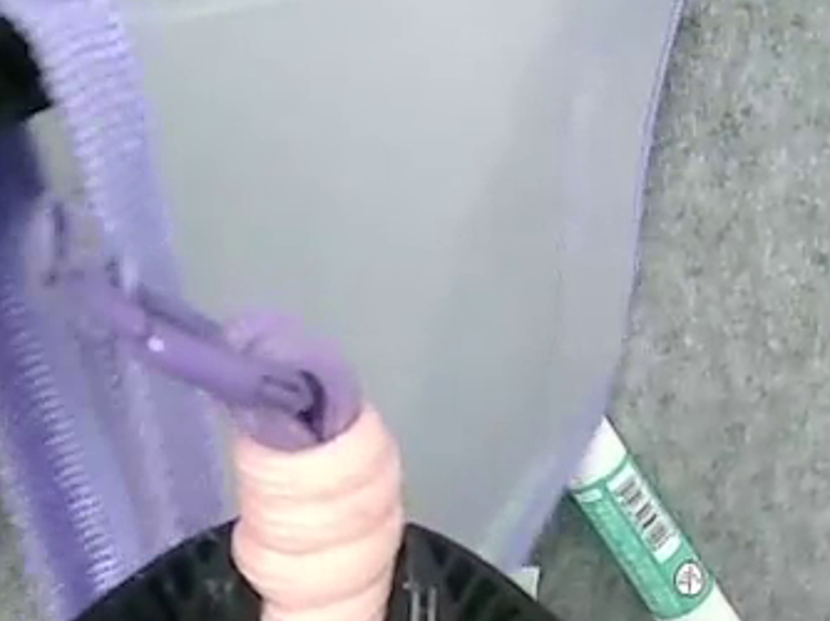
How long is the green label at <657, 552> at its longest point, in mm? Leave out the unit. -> 46
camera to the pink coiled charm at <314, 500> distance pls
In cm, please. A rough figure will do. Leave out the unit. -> 12
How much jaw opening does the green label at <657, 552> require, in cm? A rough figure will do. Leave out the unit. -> 2
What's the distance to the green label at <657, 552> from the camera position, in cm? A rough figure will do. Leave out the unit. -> 32
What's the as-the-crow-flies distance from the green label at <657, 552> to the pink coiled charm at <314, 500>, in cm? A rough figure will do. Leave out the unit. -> 22
